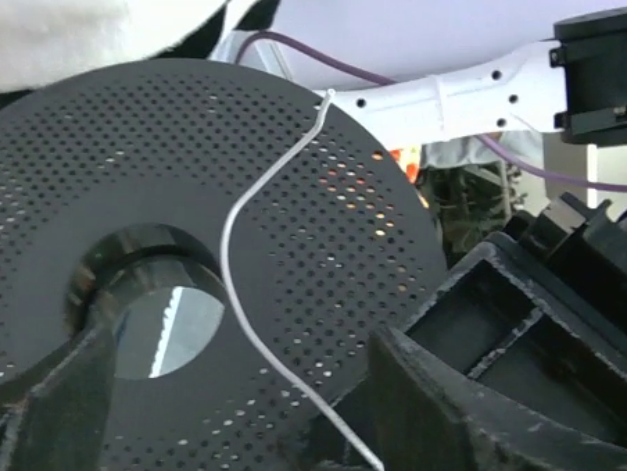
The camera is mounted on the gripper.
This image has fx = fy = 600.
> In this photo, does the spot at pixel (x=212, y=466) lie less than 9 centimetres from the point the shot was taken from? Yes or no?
no
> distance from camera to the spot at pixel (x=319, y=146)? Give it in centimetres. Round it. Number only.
22
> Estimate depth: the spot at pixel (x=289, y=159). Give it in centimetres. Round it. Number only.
22
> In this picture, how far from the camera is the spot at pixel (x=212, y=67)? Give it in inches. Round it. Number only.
9
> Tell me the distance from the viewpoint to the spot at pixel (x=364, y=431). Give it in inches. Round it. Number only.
7
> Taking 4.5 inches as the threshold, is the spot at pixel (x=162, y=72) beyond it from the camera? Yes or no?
yes
